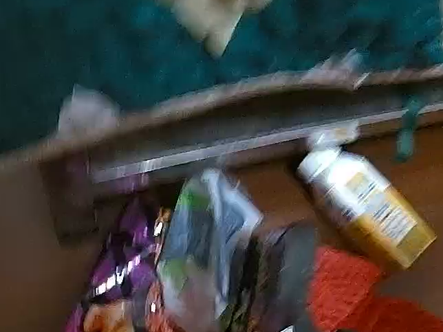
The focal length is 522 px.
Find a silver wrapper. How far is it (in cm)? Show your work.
Location: (206, 256)
Edges: (178, 326), (230, 180)
Size in the image = √((230 - 178)² + (326 - 180)²) = 155 px
Actual size ≈ 10.6 cm
Distance = focal length × actual size / size in the image = 522 × 10.6 / 155 = 35.7 cm
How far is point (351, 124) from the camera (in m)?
0.36
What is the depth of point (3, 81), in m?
0.17
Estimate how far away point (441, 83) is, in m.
0.38
